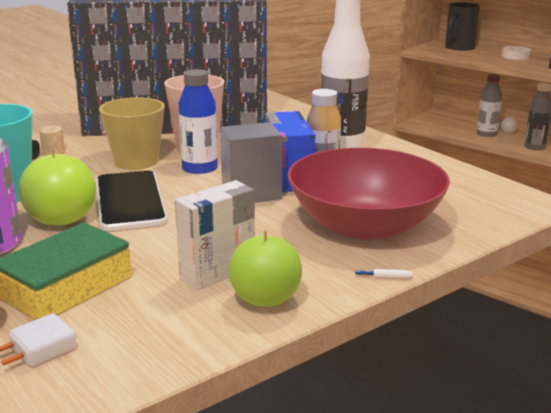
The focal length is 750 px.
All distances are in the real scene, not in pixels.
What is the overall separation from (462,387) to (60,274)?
1207 millimetres

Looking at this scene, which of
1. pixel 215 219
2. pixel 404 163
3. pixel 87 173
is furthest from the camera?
pixel 404 163

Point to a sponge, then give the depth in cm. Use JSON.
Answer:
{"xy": [64, 270], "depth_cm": 65.4}

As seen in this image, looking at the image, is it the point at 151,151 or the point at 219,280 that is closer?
the point at 219,280

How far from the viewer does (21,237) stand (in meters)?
0.781

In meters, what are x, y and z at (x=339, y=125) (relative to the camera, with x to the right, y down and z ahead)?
(0.079, -0.100, 0.924)

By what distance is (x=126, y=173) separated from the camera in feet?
3.068

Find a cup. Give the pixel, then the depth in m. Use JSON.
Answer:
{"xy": [133, 132], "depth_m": 0.937}

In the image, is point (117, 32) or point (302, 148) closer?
point (302, 148)

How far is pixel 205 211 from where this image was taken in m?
0.672

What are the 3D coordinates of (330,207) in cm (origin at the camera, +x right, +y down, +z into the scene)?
(5.4, 0.1, 74.1)

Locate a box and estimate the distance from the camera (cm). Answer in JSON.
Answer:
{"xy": [253, 158], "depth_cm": 85.1}

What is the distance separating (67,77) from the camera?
4.503 ft

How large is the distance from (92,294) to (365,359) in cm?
115.1

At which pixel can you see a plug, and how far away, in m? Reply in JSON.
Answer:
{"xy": [386, 274], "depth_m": 0.714}

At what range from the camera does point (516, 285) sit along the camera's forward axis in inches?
79.29

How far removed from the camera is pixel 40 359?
23.31 inches

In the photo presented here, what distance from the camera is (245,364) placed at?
1.973ft

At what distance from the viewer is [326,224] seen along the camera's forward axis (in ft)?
2.529

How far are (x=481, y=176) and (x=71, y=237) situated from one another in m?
0.515

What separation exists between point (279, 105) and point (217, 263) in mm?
566
